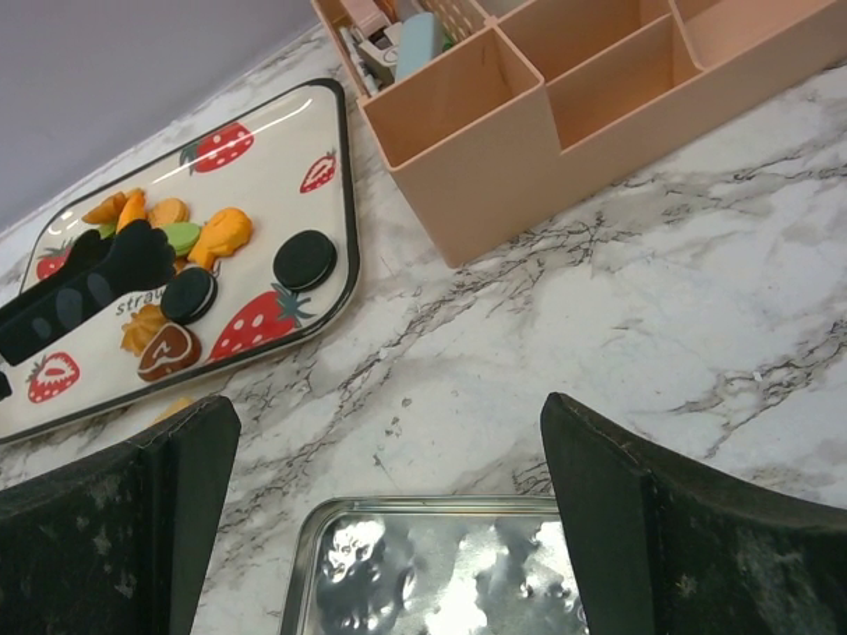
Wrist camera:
1. Imagine arms parked at each side of the frame. Which arm, left or right, would need to stretch less to reach the black round cookie?
left
2. If this photo were mirrored side-to-side, on which side of centre would the black round cookie be: left or right?
right
